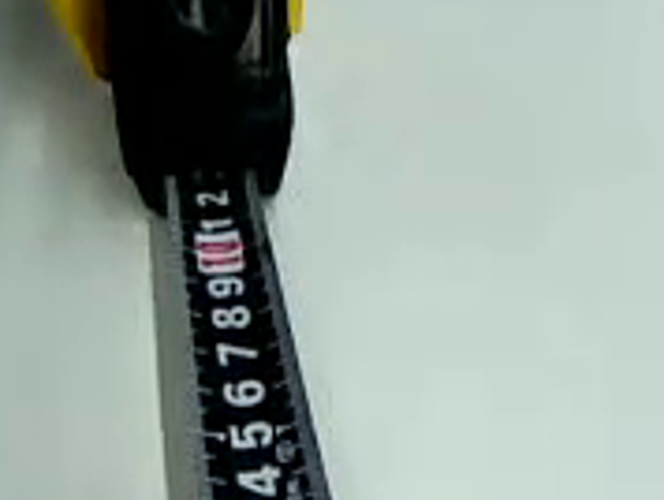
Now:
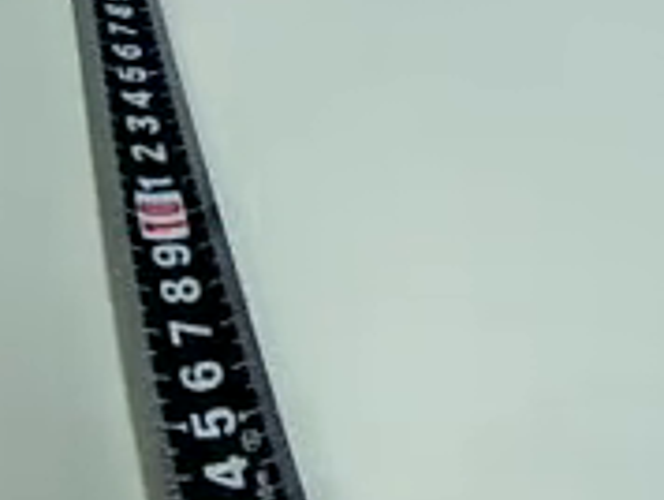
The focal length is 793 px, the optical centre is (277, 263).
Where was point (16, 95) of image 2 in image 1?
[75, 464]
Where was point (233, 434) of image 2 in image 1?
moved
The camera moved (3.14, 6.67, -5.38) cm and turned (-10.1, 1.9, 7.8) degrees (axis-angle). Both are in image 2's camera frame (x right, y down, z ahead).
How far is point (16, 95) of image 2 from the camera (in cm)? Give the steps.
Match in image 1: (75, 464)
Lens distortion: too large to triangulate
Estimated depth: about 21.2 cm
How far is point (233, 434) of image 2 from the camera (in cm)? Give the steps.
Match in image 1: it moved, so can't triangulate
Estimated depth: about 13.5 cm
